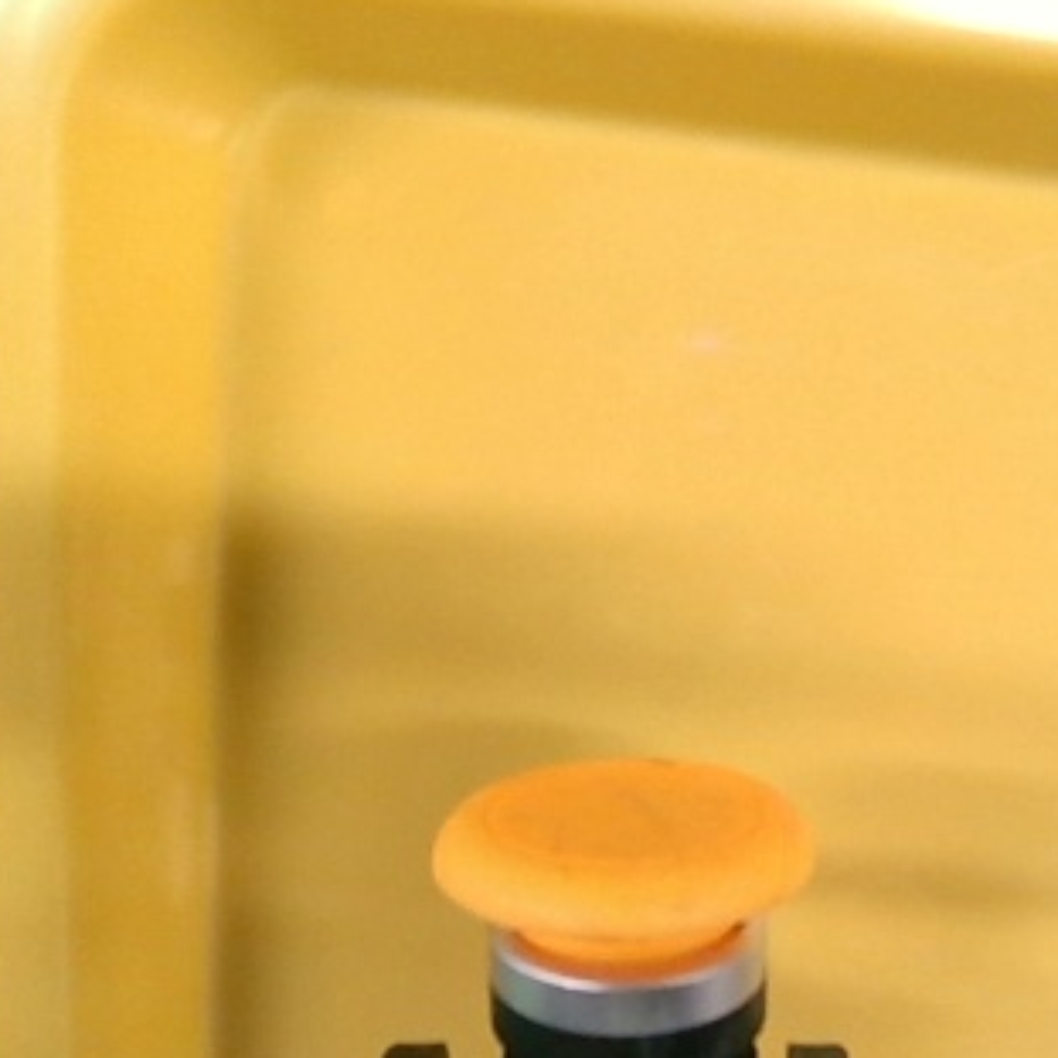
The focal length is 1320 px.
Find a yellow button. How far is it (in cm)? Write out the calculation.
Position in the image: (631, 862)
Endpoints: (433, 865), (811, 865)
Size in pixels = 811 - 433 = 378 px
Real size ≈ 3.9 cm
Distance from the camera = focal length · real size / size in pixels = 1320 · 3.9 / 378 = 13.6 cm
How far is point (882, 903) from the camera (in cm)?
21.0
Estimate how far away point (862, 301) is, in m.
0.186
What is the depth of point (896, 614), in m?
0.198
